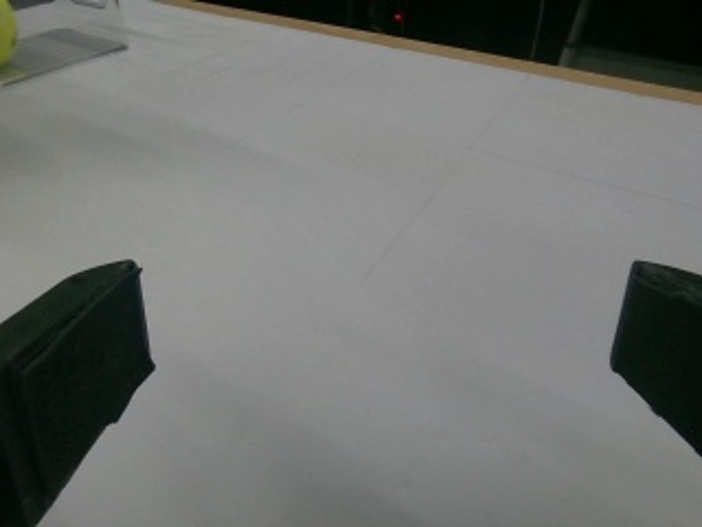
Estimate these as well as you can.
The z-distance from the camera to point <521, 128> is 29.9 centimeters.
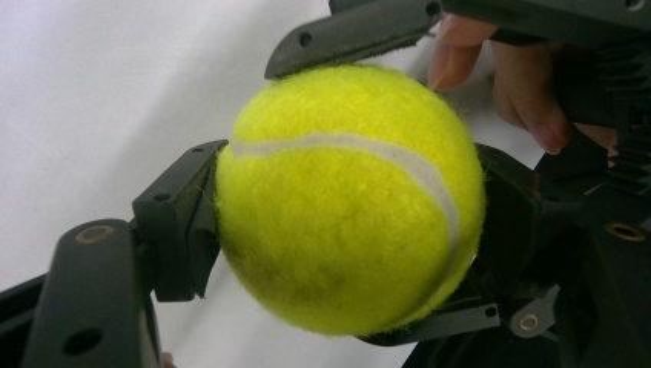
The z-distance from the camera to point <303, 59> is 7.8 centimeters.
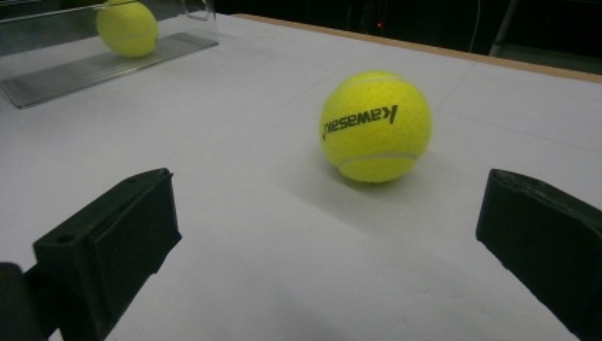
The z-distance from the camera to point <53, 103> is 29.4 centimeters.
